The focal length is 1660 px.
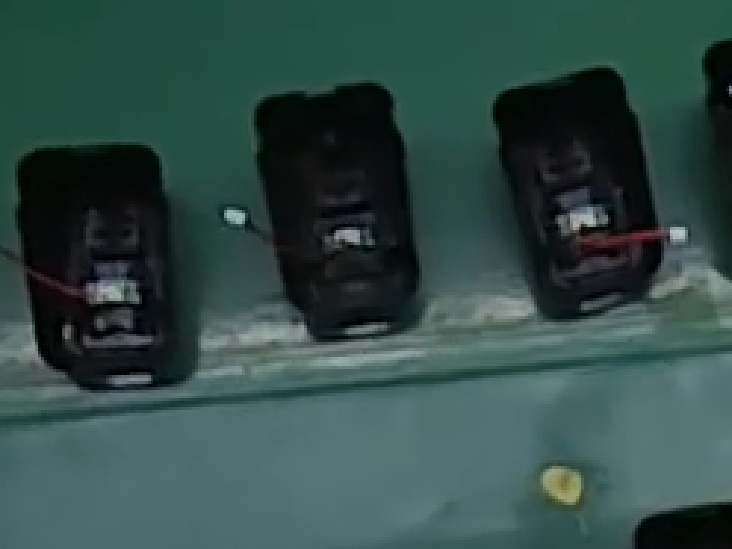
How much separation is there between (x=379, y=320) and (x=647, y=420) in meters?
0.098

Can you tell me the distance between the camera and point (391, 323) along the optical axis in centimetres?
55.6

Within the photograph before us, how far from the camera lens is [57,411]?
1.821ft

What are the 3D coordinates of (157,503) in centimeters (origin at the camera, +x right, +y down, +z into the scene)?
(-6.4, 7.2, 53.6)

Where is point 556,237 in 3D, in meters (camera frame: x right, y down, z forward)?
(0.062, -0.012, 0.541)

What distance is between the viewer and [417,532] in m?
0.521

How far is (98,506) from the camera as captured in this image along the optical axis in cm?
53.8

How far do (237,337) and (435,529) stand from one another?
0.309ft

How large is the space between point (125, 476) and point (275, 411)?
5.1cm

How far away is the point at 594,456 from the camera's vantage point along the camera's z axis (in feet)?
1.707

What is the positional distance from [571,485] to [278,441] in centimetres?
9.4

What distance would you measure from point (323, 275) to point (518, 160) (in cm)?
7.3

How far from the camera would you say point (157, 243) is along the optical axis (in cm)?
56.0

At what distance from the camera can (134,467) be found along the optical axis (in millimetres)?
540

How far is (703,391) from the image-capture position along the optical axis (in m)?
0.524

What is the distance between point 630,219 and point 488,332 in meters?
0.060

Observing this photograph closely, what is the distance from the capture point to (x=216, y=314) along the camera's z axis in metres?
0.563

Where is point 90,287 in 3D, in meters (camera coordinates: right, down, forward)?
(-0.086, 0.005, 0.548)
